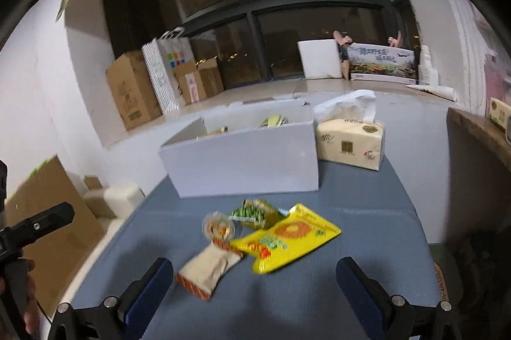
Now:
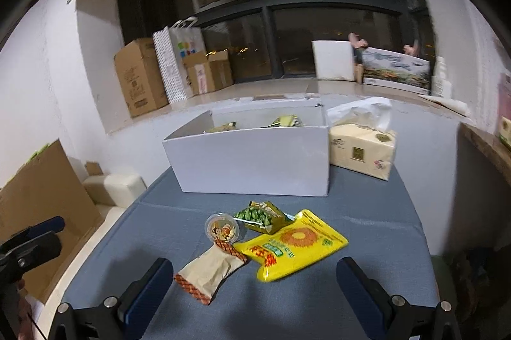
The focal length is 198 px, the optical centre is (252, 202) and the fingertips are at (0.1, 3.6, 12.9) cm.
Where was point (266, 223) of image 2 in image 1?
[260, 219]
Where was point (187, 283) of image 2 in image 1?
[187, 280]
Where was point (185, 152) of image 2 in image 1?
[180, 158]
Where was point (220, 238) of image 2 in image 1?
[216, 236]
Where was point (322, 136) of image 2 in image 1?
[308, 133]
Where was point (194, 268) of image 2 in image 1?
[194, 266]
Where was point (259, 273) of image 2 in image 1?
[255, 266]
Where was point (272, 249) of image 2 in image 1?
[267, 243]
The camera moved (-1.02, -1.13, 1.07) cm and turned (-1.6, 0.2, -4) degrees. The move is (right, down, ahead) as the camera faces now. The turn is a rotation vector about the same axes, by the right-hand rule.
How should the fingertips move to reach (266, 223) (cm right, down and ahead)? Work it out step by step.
Match in image 1: (260, 219)
Lens distortion: small
With the camera's turn undone = (260, 219) rotated by (1.6, -0.2, 4) degrees = (258, 214)
Shift in y = 214 - 223 = -9 px, too small to triangulate
Depth ~ 25.3 cm
Right of the camera = (x - centre x) * depth / focal length = (266 - 252) * 25.3 / 198 = 1.8 cm
Down from the camera = (y - centre y) * depth / focal length = (223 - 202) * 25.3 / 198 = 2.7 cm
From the fingertips = (right, down, depth) - fingertips = (1.8, 2.7, 25.3) - (0.1, 3.6, 12.9) = (1.7, -0.9, 12.4) cm
Between the fingers? no
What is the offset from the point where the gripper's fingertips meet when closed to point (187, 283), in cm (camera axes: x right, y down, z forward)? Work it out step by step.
Match in image 1: (187, 280)
Lens distortion: noticeable, but triangulation still works here
With the camera's turn undone = (187, 280) rotated by (1.6, -0.2, 4) degrees = (182, 269)
Shift in y = 269 - 283 = -14 px
Pixels from centre = 269 - 202 = 67 px
Depth = (focal length * move down - pixels from centre * move ahead) / shift = (198 * (-1.13) - 67 * 1.07) / (-14) = (-223.74 - 71.69) / (-14) = -295.43 / (-14) = 21.1 cm
Right of the camera ~ -7.7 cm
Down from the camera ~ 9.5 cm
From the fingertips = (right, down, depth) - fingertips = (-7.7, 9.5, 21.1) - (0.1, 3.6, 12.9) = (-7.8, 5.9, 8.2) cm
Between the fingers? no
